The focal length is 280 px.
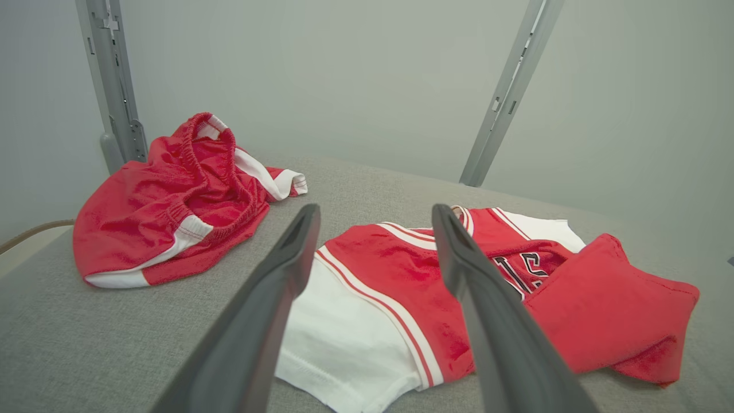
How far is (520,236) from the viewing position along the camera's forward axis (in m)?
0.382

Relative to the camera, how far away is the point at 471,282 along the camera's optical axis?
0.074 m

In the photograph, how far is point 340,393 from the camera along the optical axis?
19.7cm

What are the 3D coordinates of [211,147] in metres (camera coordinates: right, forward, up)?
(-0.195, 0.352, 0.063)

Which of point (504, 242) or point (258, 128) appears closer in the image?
point (504, 242)

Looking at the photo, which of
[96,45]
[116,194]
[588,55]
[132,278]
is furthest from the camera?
[588,55]

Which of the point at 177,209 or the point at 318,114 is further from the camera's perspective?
the point at 318,114

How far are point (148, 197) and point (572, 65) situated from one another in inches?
35.91

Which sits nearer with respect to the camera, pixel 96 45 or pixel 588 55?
pixel 96 45

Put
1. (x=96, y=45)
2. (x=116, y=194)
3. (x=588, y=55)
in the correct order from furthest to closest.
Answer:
1. (x=588, y=55)
2. (x=96, y=45)
3. (x=116, y=194)

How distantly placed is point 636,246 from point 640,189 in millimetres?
551

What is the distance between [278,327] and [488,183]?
2.918 feet

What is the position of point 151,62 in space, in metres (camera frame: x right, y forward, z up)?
(-0.563, 0.711, 0.356)

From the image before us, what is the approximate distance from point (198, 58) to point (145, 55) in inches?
5.66

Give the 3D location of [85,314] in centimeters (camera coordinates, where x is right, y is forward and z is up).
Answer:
(-22.0, 20.8, -9.2)

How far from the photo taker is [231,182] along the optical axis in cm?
32.1

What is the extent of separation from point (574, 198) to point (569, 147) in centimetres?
17.9

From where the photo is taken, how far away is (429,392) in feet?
0.690

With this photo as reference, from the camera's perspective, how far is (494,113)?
0.755m

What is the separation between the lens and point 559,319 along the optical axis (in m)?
0.244

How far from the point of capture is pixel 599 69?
687 millimetres

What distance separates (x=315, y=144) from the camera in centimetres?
81.3

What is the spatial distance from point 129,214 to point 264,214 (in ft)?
0.413
